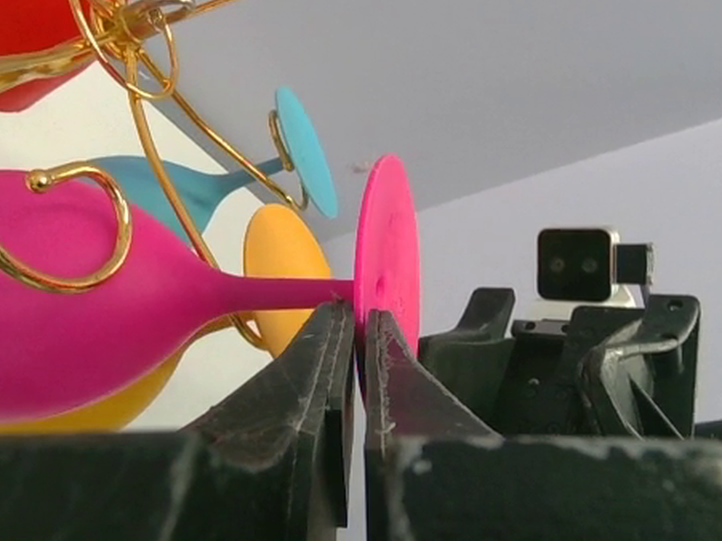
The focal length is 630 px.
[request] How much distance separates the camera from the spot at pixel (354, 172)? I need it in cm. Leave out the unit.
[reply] 101.0
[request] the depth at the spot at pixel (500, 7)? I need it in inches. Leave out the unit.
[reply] 29.2
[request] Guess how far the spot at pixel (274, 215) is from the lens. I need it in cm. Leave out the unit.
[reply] 25.0
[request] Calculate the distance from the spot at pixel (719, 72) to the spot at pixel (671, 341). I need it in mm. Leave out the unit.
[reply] 775
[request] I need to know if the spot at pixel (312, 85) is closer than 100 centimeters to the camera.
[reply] yes
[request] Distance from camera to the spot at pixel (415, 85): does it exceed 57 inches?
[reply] no
